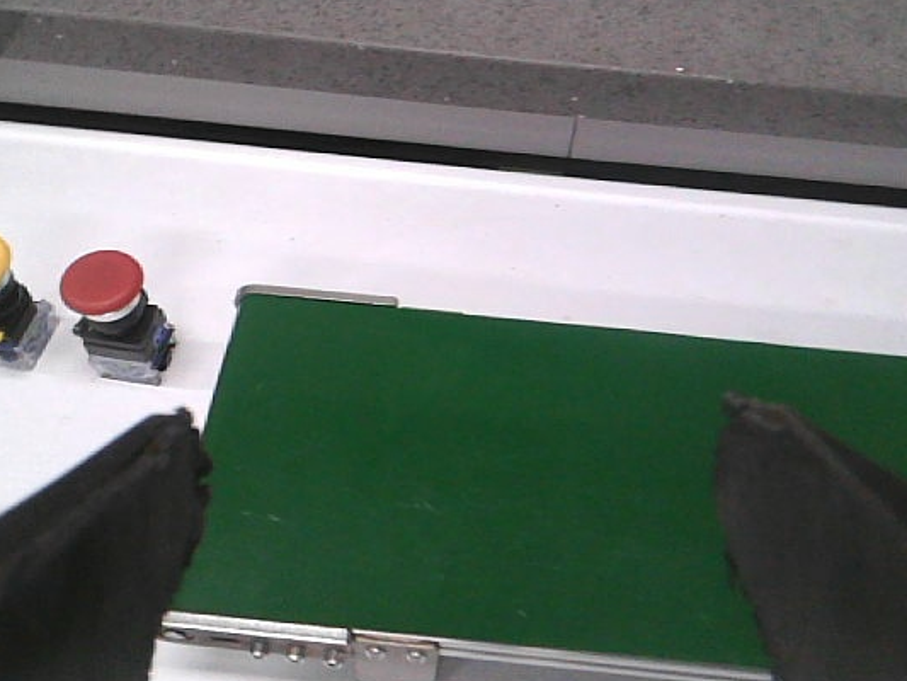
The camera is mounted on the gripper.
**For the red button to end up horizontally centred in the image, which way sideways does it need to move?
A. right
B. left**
A

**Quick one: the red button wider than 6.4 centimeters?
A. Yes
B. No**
B

